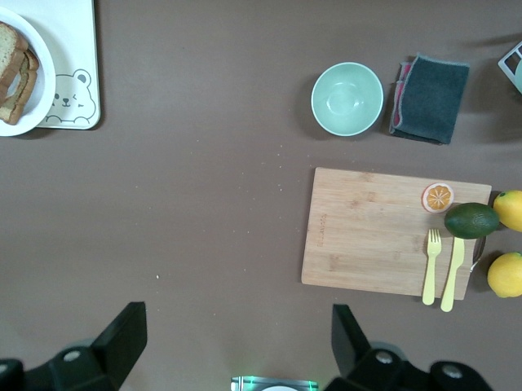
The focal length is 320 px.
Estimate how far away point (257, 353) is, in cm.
69.8
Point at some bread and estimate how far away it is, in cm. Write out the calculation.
Location: (11, 110)
Edge pixels: (6, 122), (35, 56)
Size in the image = √((35 − 6)² + (122 − 56)²) = 72 px
Real size ≈ 13.4 cm
Depth = focal length × real size / size in the image = 320 × 13.4 / 72 = 59.6 cm
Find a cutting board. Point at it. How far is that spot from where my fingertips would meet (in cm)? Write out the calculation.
Where the fingertips would meet: at (242, 311), depth ≈ 16.4 cm
Cutting board: at (369, 220), depth ≈ 60.9 cm
Ahead = object depth − fingertip depth = 60.9 − 16.4 = 44.5 cm
Right of the fingertips ≈ 21.6 cm
Down from the fingertips ≈ -1.4 cm
Distance = √(ahead² + right² + down²) = √(44.5² + 21.6² + (-1.4)²) = 49.5 cm
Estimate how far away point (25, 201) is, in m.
0.66
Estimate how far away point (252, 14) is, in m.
0.56
